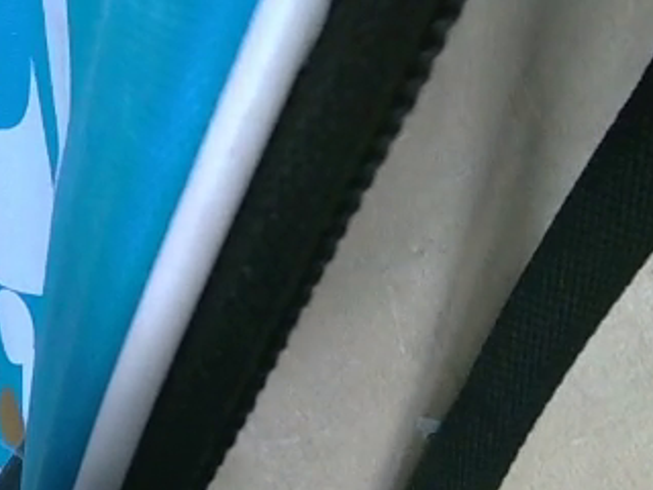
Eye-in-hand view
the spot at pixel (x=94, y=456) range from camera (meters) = 0.07
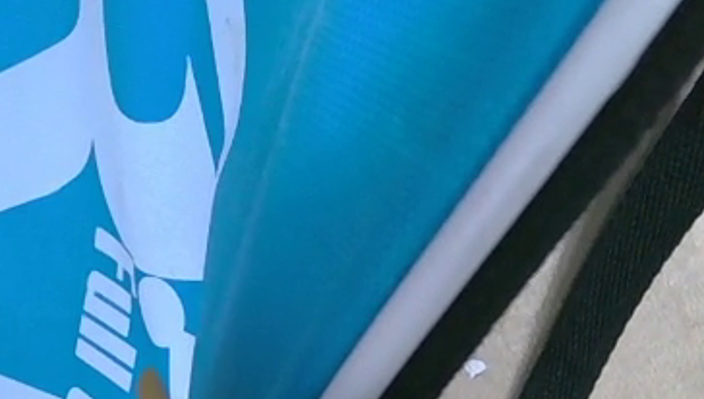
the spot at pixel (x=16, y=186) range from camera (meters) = 0.20
